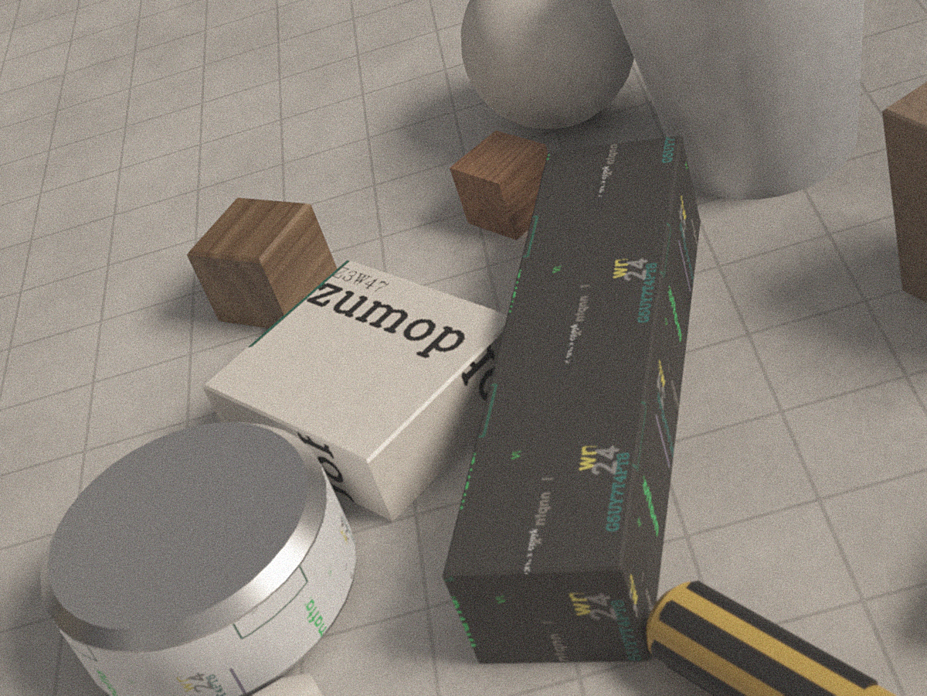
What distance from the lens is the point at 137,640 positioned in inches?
15.57

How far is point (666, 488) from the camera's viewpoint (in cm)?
42.5

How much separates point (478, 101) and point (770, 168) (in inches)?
6.08

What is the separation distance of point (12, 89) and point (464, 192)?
31.7 centimetres

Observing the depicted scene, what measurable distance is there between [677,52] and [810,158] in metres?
0.064

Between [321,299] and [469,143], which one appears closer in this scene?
[321,299]

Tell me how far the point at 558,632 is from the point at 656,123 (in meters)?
0.251

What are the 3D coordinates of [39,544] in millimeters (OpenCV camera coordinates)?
(-136, 63, 487)

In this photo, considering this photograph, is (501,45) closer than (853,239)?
No

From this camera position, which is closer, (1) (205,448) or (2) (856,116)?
(1) (205,448)

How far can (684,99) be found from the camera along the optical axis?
0.499 metres

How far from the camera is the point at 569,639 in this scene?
1.267ft

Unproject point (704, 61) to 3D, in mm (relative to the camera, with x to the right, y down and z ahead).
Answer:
(76, -91, 481)

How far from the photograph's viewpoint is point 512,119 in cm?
57.4

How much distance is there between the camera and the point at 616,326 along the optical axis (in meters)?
0.432

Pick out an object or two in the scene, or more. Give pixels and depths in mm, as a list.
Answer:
- can (201, 563): 408 mm

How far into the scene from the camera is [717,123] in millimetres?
500

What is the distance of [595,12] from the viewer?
547mm
